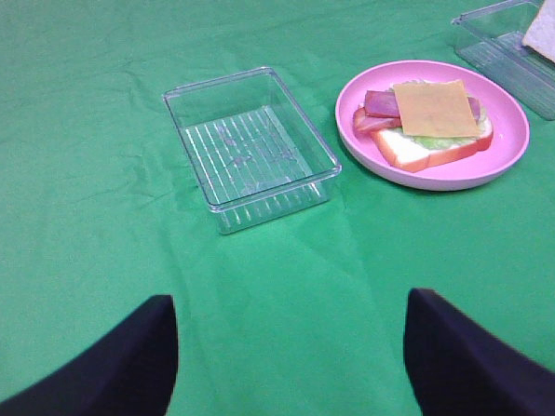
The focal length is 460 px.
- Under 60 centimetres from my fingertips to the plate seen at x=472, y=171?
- Yes
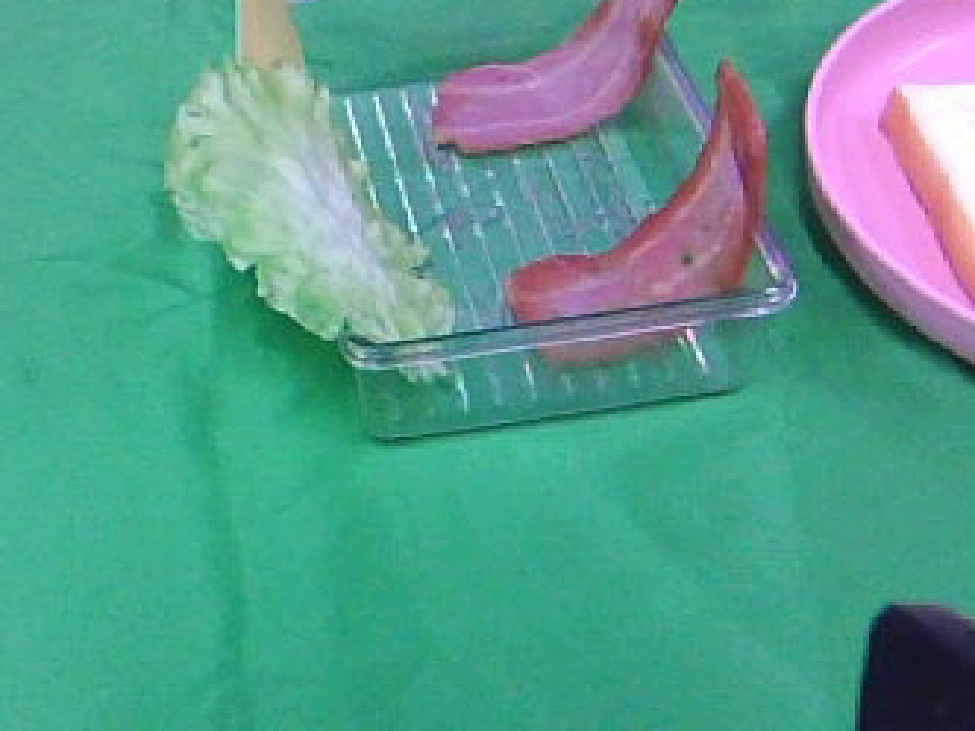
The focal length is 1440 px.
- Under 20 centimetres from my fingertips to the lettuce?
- No
